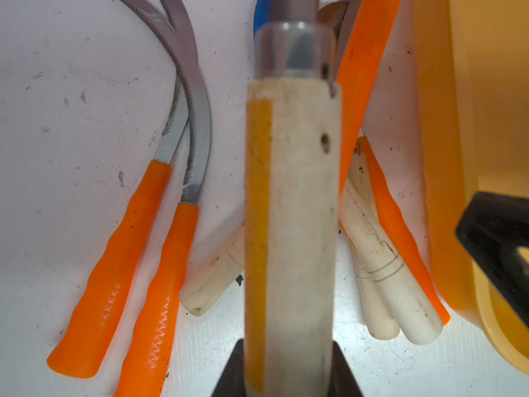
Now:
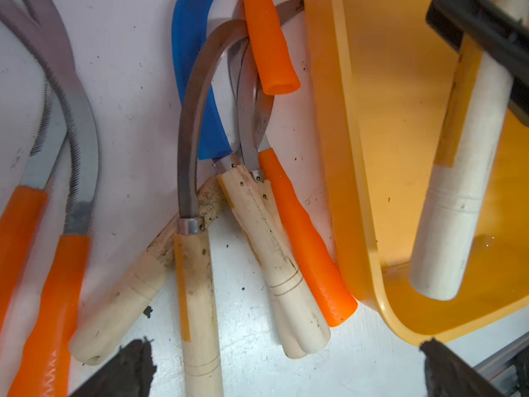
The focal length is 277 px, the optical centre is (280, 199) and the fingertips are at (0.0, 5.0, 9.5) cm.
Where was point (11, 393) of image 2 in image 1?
[137, 324]
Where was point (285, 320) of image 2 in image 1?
[384, 306]
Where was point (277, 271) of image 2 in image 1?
[373, 255]
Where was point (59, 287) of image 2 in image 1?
[175, 245]
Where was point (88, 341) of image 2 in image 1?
[193, 294]
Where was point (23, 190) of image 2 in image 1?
[155, 163]
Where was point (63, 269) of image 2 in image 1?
[179, 231]
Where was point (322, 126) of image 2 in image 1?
[425, 113]
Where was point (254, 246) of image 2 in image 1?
[346, 229]
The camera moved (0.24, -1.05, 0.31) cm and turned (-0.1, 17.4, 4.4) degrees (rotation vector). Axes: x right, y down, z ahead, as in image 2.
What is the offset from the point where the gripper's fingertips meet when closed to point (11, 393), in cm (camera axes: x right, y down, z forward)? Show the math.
Same point in image 1: (137, 324)
Lens distortion: small, but non-square pixels can throw off triangulation
Depth ~ 15.1 cm
Right of the camera ~ -14.7 cm
Down from the camera ~ 9.9 cm
Offset = (right, down, depth) - fingertips = (-14.7, 9.9, 15.1) - (0.0, 5.0, 9.5) = (-14.7, 4.9, 5.6) cm
Between the fingers? no
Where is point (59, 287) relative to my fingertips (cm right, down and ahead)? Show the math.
Same point in image 1: (175, 245)
Lens distortion: small, but non-square pixels can throw off triangulation
Depth ~ 16.4 cm
Right of the camera ~ -13.1 cm
Down from the camera ~ 4.9 cm
Offset = (right, down, depth) - fingertips = (-13.1, 4.9, 16.4) - (0.0, 5.0, 9.5) = (-13.1, -0.1, 6.9) cm
Between the fingers? no
